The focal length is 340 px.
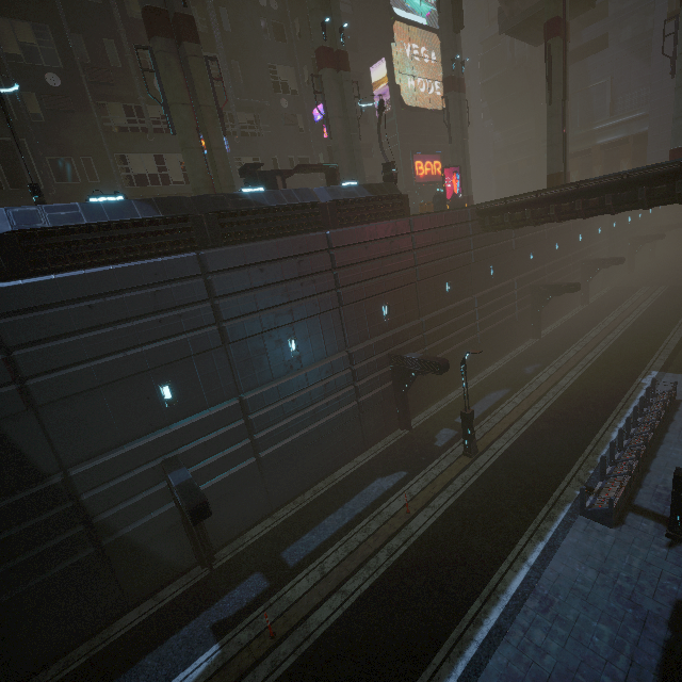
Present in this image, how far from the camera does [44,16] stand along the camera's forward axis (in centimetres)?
1736

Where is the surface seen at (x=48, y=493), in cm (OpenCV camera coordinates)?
(-905, 473, 1055)

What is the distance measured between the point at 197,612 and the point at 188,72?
22403 millimetres

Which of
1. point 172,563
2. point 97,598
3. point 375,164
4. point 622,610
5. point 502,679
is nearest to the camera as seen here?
point 502,679

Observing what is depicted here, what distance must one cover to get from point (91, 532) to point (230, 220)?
40.2ft

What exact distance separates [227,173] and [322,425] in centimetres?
1349

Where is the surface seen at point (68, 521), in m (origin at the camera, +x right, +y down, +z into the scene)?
(-8.74, 5.80, 10.95)

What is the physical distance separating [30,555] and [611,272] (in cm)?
5773

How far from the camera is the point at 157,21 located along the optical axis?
14609 millimetres

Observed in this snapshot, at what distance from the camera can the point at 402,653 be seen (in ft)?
31.6

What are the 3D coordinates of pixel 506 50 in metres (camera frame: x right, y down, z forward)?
(22.99, -40.29, 47.31)

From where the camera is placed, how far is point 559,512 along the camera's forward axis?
13.1 meters

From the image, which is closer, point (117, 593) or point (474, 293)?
point (117, 593)

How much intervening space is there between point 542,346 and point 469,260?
11.4 m

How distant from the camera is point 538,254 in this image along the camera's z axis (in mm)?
30438

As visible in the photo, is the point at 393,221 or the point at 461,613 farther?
the point at 393,221

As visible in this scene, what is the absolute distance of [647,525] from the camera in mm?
11922

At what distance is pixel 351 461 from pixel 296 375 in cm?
620

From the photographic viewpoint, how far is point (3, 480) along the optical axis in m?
10.0

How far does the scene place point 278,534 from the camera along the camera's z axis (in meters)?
14.6

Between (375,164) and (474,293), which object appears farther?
(375,164)

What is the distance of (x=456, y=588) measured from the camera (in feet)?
36.3

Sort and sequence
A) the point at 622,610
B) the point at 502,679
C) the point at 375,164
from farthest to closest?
the point at 375,164 > the point at 622,610 > the point at 502,679
